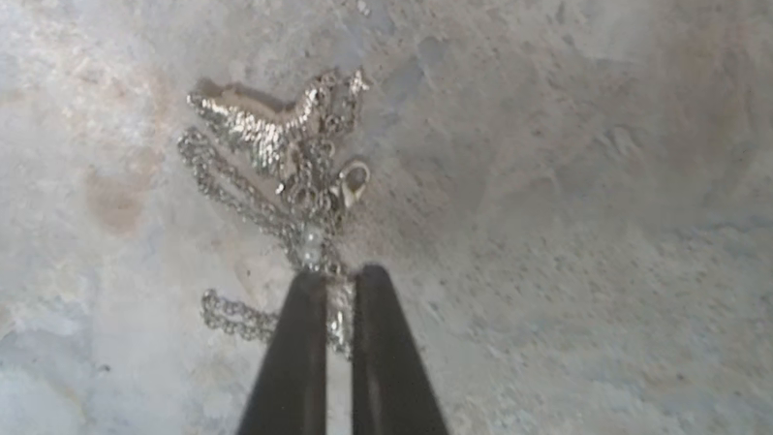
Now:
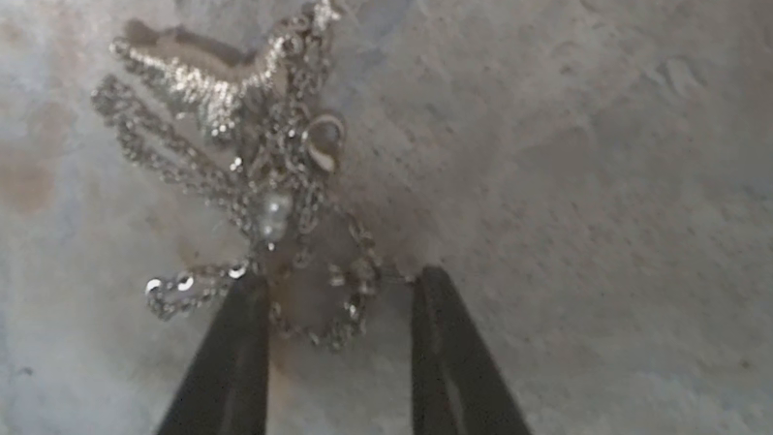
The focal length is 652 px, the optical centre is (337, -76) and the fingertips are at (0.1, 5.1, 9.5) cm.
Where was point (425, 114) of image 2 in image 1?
[430, 164]
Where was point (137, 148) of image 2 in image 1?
[209, 185]
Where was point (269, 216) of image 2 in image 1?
[308, 244]
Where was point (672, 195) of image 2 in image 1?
[619, 234]
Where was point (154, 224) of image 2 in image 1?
[217, 246]
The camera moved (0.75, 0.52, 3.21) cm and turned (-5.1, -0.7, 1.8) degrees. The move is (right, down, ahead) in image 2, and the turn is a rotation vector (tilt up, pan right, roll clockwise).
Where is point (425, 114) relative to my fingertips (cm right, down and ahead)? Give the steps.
Match in image 1: (430, 164)
Lens distortion: small
Without the rotation = (430, 164) rotated by (5.1, 0.7, -1.8) degrees = (442, 97)
Shift in x = 442 − 425 = 17 px
Pixels from centre = 442 − 337 = 105 px
Depth = (focal length × move right − pixels from centre × move ahead) ÷ shift = (652 × 0.75 − 105 × 3.21) ÷ 17 = (489 − 337.05) ÷ 17 = 151.95 ÷ 17 = 8.9 cm
Right of the camera ≈ 1.2 cm
Down from the camera ≈ 2.4 cm
Offset = (right, down, depth) − fingertips = (1.2, 2.4, 8.9) − (0.1, 5.1, 9.5) = (1.1, -2.7, -0.6) cm
Between the fingers? no
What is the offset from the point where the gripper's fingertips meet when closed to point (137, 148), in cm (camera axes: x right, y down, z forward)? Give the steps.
Match in image 1: (209, 185)
Lens distortion: small
Without the rotation = (209, 185) rotated by (5.1, 0.7, -1.8) degrees = (228, 123)
Shift in x = 228 − 137 = 91 px
Pixels from centre = 228 − 337 = -109 px
Depth = (focal length × move right − pixels from centre × move ahead) ÷ shift = (652 × 0.75 − (-109) × 3.21) ÷ 91 = (489 − (-349.89)) ÷ 91 = 838.89 ÷ 91 = 9.2 cm
Right of the camera ≈ -2.8 cm
Down from the camera ≈ 2.9 cm
Offset = (right, down, depth) − fingertips = (-2.8, 2.9, 9.2) − (0.1, 5.1, 9.5) = (-2.9, -2.2, -0.3) cm
Between the fingers? no
